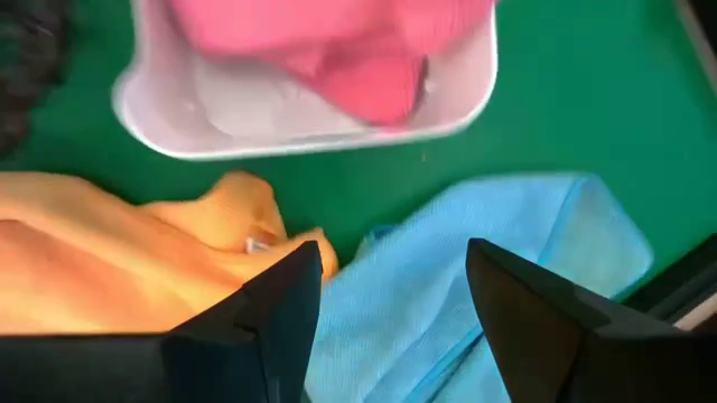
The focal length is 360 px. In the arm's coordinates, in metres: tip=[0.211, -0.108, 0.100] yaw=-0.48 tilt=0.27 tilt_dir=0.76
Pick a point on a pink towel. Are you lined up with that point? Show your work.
Pink towel: at (352, 45)
Where the gripper would land: (359, 213)
Offset right in the picture: about -0.007 m
Offset up in the picture: about 0.087 m
Picture right, in the arm's axes = (cos(yaw), sin(yaw)) = (cos(-0.48), sin(-0.48)) = (0.887, -0.462)
Picture up, in the arm's axes = (-sin(yaw), cos(yaw)) = (0.462, 0.887)
Move = offset right * picture right + offset up * picture up = -0.007 * (0.887, -0.462) + 0.087 * (0.462, 0.887) = (0.034, 0.080) m
Target = tip + move = (0.211, -0.108) + (0.034, 0.080) = (0.245, -0.028) m
Distance to move = sqrt(0.034^2 + 0.080^2) = 0.087 m
Lined up (within 0.02 m)? 0.087 >= 0.02, so no
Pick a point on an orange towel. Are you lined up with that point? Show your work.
Orange towel: at (115, 268)
Where the gripper would land: (359, 213)
Offset right in the picture: about -0.128 m
Offset up in the picture: about -0.024 m
Picture right, in the arm's axes = (cos(yaw), sin(yaw)) = (cos(-0.48), sin(-0.48)) = (0.887, -0.462)
Picture up, in the arm's axes = (-sin(yaw), cos(yaw)) = (0.462, 0.887)
Move = offset right * picture right + offset up * picture up = -0.128 * (0.887, -0.462) + (-0.024) * (0.462, 0.887) = (-0.125, 0.038) m
Target = tip + move = (0.211, -0.108) + (-0.125, 0.038) = (0.086, -0.070) m
Distance to move = sqrt((-0.125)^2 + 0.038^2) = 0.131 m
Lined up (within 0.02 m)? 0.131 >= 0.02, so no
